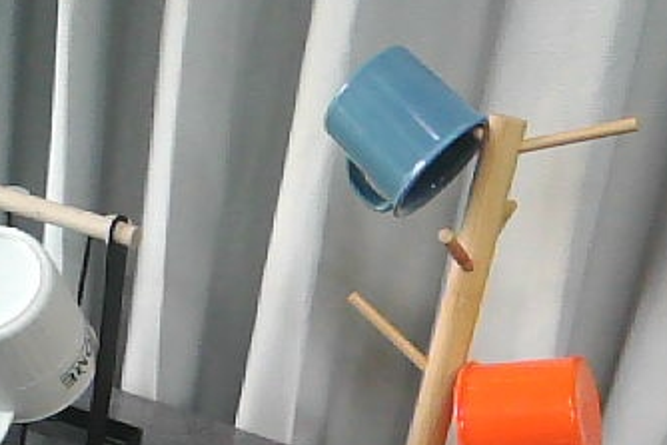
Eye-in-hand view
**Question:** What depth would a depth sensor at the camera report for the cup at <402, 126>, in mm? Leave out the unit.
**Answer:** 528

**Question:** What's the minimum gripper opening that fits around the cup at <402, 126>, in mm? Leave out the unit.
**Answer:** 83

